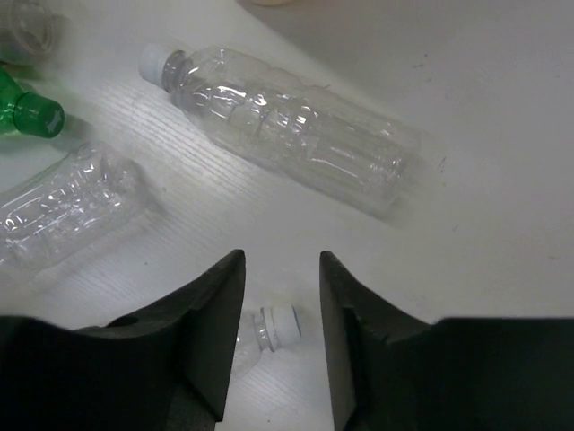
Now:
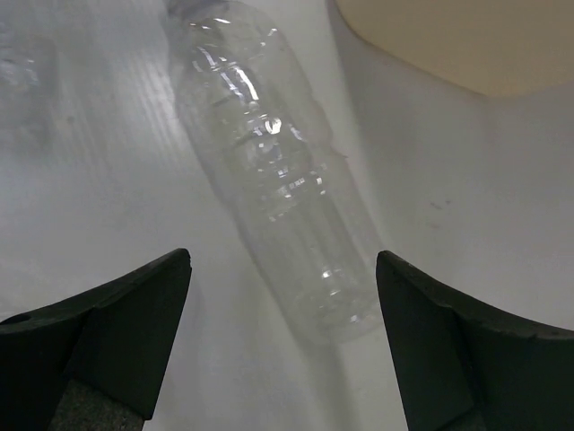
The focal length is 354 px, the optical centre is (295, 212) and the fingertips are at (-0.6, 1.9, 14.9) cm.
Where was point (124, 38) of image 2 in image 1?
[157, 125]
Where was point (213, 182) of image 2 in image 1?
[260, 164]
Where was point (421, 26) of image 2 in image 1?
out of view
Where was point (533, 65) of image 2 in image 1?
out of view
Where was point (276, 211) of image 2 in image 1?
[310, 152]
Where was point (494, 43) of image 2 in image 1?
out of view
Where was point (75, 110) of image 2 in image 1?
[163, 182]
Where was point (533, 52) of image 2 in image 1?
out of view
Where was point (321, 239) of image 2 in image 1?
[352, 147]
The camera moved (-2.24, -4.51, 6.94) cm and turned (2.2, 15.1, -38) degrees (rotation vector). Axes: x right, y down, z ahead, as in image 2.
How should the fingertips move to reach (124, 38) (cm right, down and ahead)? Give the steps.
In image 1: (157, 125)
Lens distortion: small, but there's too little parallax to triangulate reliably
Estimated depth ≈ 19.3 cm
Right of the camera ≈ -9.5 cm
Down from the camera ≈ -9.7 cm
From the fingertips = (right, down, depth) - fingertips = (-9.5, -9.7, 19.3) - (-0.6, 1.9, 14.9) = (-8.9, -11.6, 4.4) cm
Would the fingertips close on that exact spot? no
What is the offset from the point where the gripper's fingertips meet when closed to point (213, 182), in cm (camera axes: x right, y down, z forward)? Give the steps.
In image 1: (260, 164)
Lens distortion: small
Without the rotation = (260, 164) rotated by (-2.2, -15.1, 38) degrees = (204, 132)
Parallax in y = 132 - 182 = -50 px
Pixels from centre = 132 - 212 = -80 px
Depth = (focal length × move down - pixels from centre × move ahead) / parallax = (354 × (-4.51) - (-80) × 6.94) / (-50) = (-1596.54 - (-555.2)) / (-50) = -1041.34 / (-50) = 20.8 cm
Right of the camera = (x - centre x) × depth / focal length = (213 - 295) × 20.8 / 354 = -4.8 cm
Down from the camera = (y - centre y) × depth / focal length = (182 - 212) × 20.8 / 354 = -1.8 cm
From the fingertips = (right, down, depth) - fingertips = (-4.8, -1.8, 20.8) - (-0.6, 1.9, 14.9) = (-4.2, -3.7, 5.9) cm
Would the fingertips close on that exact spot? no
